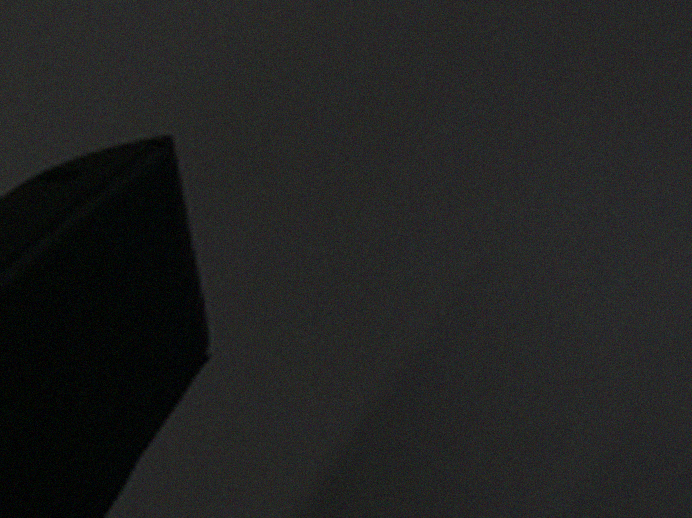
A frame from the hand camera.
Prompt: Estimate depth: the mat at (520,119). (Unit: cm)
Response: 15.7 centimeters

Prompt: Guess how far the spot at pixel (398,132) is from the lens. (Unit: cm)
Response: 16.0 centimeters

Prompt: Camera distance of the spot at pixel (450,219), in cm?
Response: 15.1 centimeters

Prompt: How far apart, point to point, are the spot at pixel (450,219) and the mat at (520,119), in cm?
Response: 2.2 centimeters

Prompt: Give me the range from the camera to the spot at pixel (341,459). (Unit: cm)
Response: 13.7 centimeters

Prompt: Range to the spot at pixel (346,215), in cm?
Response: 15.4 centimeters

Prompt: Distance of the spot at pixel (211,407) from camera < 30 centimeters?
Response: yes

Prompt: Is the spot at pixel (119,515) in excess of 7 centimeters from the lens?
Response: yes

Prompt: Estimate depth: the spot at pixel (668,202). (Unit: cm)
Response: 14.6 centimeters

